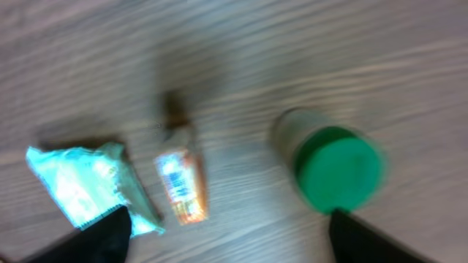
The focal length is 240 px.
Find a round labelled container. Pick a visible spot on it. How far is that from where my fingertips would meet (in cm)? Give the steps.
Where the fingertips would meet: at (231, 217), depth ≈ 9.5 cm
Round labelled container: at (332, 158), depth ≈ 16.6 cm
Forward = object depth - fingertip depth = 16.6 - 9.5 = 7.1 cm
Right of the fingertips ≈ 7.1 cm
Down from the fingertips ≈ -1.5 cm
Straight-line distance = √(forward² + right² + down²) = √(7.1² + 7.1² + (-1.5)²) = 10.2 cm
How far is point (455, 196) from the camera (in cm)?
31.7
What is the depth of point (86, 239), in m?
0.067
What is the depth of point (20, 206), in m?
0.235
